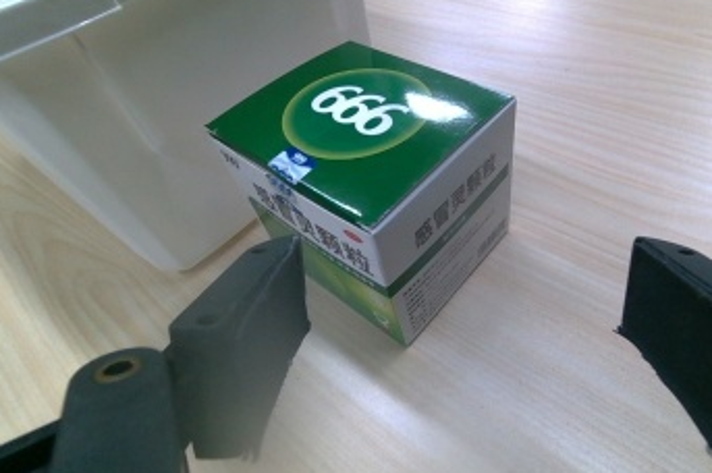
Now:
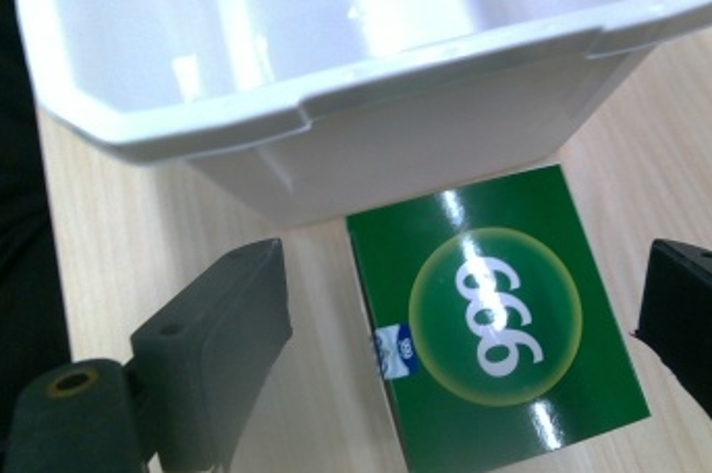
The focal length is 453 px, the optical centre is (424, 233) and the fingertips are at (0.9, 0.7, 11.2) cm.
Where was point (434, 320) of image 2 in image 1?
[311, 133]
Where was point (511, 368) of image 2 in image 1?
[390, 123]
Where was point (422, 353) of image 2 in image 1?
[314, 153]
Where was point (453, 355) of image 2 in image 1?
[340, 140]
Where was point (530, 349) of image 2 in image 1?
[397, 110]
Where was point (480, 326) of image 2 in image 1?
[349, 118]
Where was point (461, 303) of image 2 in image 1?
[325, 115]
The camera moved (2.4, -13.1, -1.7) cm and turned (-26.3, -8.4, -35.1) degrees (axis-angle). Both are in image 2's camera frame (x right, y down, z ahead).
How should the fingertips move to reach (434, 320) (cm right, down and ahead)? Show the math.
Match in image 1: (311, 133)
Lens distortion: small
Corrected for the turn = (311, 133) rotated by (26.3, 8.4, 35.1) degrees = (526, -156)
Shift in y = -156 - 320 = -476 px
Pixels from centre = -156 - 233 = -389 px
Depth = (focal length * move down - pixels from centre * move ahead) / shift = (453 * (-13.1) - (-389) * (-1.7)) / (-476) = (-5934.3 - 661.3) / (-476) = -6595.6 / (-476) = 13.9 cm
Right of the camera = (x - centre x) * depth / focal length = (434 - 424) * 13.9 / 453 = 0.3 cm
Down from the camera = (y - centre y) * depth / focal length = (320 - 233) * 13.9 / 453 = 2.7 cm
Offset = (right, down, depth) - fingertips = (0.3, 2.7, 13.9) - (0.9, 0.7, 11.2) = (-0.6, 2.0, 2.7) cm
Between the fingers? no
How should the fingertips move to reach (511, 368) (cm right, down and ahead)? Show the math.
Match in image 1: (390, 123)
Lens distortion: small
Corrected for the turn = (390, 123) rotated by (26.3, 8.4, 35.1) degrees = (617, -110)
Shift in y = -110 - 368 = -478 px
Pixels from centre = -110 - 233 = -343 px
Depth = (focal length * move down - pixels from centre * move ahead) / shift = (453 * (-13.1) - (-343) * (-1.7)) / (-478) = (-5934.3 - 583.1) / (-478) = -6517.4 / (-478) = 13.6 cm
Right of the camera = (x - centre x) * depth / focal length = (511 - 424) * 13.6 / 453 = 2.6 cm
Down from the camera = (y - centre y) * depth / focal length = (368 - 233) * 13.6 / 453 = 4.1 cm
Offset = (right, down, depth) - fingertips = (2.6, 4.1, 13.6) - (0.9, 0.7, 11.2) = (1.7, 3.4, 2.4) cm
Between the fingers? no
